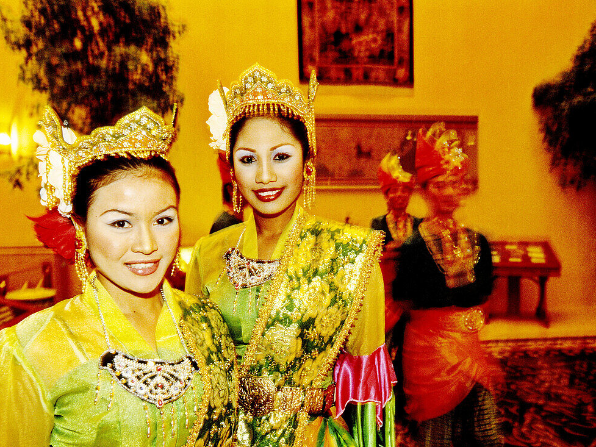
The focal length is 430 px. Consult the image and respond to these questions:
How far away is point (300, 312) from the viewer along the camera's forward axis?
1315 millimetres

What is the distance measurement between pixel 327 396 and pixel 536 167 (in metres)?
5.73

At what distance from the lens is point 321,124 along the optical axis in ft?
18.2

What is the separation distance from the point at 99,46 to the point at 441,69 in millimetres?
4227

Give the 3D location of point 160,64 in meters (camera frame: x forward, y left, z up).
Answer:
(4.17, 1.34, 1.55)

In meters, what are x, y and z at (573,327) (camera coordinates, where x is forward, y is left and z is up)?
(5.40, -3.41, -1.29)

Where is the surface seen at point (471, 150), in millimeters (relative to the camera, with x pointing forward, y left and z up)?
(5706, -2287, 956)

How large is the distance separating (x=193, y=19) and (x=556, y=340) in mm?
5793

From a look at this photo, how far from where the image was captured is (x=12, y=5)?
197 inches

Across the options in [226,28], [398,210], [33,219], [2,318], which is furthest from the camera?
[226,28]

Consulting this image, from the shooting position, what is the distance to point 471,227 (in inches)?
93.1

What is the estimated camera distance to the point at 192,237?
18.0 feet

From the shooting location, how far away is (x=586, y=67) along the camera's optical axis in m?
5.14

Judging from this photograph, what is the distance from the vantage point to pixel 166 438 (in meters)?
0.91

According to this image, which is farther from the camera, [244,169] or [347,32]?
[347,32]

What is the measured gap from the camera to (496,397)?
11.9ft

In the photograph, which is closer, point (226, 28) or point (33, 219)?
point (33, 219)

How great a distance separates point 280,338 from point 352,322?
0.23m

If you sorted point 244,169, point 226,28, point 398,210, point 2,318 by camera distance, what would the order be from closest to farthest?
1. point 244,169
2. point 2,318
3. point 398,210
4. point 226,28

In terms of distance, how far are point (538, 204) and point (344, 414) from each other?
562 cm

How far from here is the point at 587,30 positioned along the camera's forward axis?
5.89 m

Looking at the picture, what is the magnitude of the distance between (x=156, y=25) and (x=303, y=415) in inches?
158

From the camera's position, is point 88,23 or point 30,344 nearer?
point 30,344
